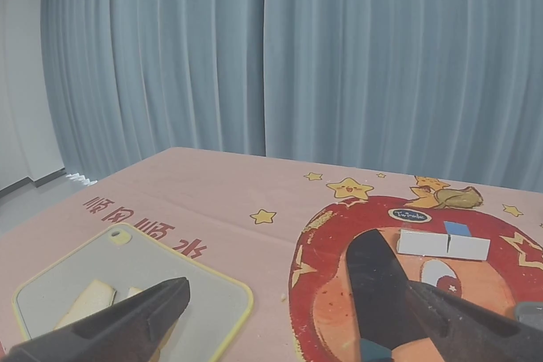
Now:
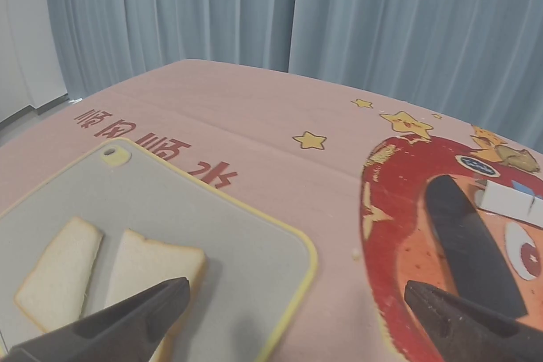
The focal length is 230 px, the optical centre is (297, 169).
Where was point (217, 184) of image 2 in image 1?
[192, 255]
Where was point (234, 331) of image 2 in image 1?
[197, 345]
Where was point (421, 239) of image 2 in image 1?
[337, 284]
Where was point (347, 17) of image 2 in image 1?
[310, 92]
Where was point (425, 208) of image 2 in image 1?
[345, 260]
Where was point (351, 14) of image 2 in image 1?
[312, 90]
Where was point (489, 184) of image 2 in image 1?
[404, 234]
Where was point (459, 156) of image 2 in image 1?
[392, 210]
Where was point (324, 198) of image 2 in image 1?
[266, 260]
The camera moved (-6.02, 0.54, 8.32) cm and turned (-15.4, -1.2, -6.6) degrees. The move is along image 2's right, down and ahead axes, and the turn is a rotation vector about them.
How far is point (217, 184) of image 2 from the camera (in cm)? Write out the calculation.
In image 1: (192, 255)
Lens distortion: too large to triangulate
Estimated depth ≈ 18.7 cm
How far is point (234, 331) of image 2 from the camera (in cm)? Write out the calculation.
In image 1: (197, 345)
Lens distortion: too large to triangulate
Estimated depth ≈ 10.2 cm
